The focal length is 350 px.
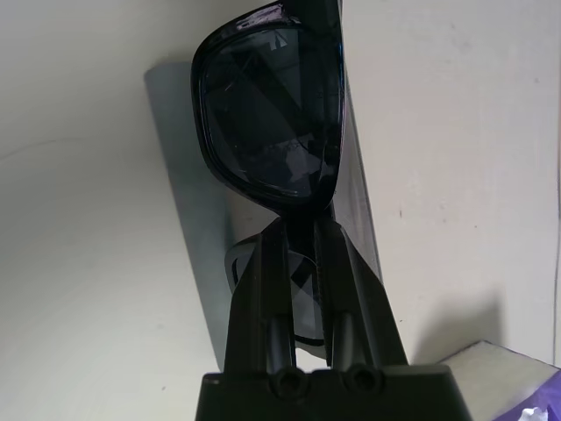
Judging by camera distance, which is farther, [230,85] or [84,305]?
[84,305]

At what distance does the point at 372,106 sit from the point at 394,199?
66 millimetres

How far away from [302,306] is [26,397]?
14.1 cm

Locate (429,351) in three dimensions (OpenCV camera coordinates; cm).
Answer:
(12.2, 11.2, 27.1)

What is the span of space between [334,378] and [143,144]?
0.15 metres

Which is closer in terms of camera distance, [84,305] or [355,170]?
[84,305]

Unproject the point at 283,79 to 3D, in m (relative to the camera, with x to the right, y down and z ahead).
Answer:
(0.003, -0.045, 0.119)

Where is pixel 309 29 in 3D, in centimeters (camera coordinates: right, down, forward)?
(1.1, -6.0, 11.3)

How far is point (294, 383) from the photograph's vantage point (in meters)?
0.06

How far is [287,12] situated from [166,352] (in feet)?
0.57

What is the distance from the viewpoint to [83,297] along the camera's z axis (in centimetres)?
16.8

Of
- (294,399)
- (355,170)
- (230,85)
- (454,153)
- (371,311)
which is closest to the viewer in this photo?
(294,399)

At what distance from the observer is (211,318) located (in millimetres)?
196

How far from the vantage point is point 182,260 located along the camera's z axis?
187 mm

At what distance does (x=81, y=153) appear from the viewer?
164 millimetres

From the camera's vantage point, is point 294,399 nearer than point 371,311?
Yes

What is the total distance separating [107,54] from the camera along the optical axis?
0.542ft

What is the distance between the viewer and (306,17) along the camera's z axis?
0.11m

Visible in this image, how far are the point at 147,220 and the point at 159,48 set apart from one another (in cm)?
8.8

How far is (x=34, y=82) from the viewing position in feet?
0.51

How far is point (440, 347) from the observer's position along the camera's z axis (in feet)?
0.91

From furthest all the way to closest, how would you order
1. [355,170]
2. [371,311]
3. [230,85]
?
[355,170]
[230,85]
[371,311]

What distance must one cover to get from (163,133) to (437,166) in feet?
0.66
